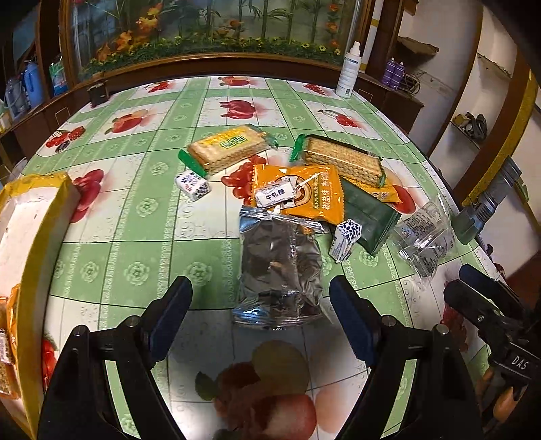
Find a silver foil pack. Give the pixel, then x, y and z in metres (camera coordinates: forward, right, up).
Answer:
[278,267], at (0.135, 0.012, -0.030)

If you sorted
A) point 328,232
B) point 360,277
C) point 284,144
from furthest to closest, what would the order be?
point 284,144
point 328,232
point 360,277

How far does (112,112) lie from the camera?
31.9cm

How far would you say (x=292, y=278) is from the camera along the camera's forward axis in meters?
0.132

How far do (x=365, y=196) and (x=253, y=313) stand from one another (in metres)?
0.148

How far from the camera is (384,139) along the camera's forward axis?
337 millimetres

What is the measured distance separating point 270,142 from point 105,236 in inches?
8.26

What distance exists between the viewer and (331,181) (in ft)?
0.597

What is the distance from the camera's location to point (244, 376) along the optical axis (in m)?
0.109

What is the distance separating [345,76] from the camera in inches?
16.40

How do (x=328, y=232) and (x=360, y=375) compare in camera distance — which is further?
(x=328, y=232)

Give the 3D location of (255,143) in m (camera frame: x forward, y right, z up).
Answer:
(0.226, -0.006, 0.090)

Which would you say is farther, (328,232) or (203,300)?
(328,232)

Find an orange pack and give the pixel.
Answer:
(304,193)

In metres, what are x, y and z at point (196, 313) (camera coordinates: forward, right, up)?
(0.132, -0.044, -0.064)

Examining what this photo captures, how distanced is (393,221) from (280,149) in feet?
0.535

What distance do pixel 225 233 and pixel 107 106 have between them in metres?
0.483

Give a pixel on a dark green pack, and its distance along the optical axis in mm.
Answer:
(366, 211), 179 mm

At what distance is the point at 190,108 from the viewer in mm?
319

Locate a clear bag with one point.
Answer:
(422,233)

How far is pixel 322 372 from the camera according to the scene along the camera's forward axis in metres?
0.112

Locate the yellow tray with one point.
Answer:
(44, 216)
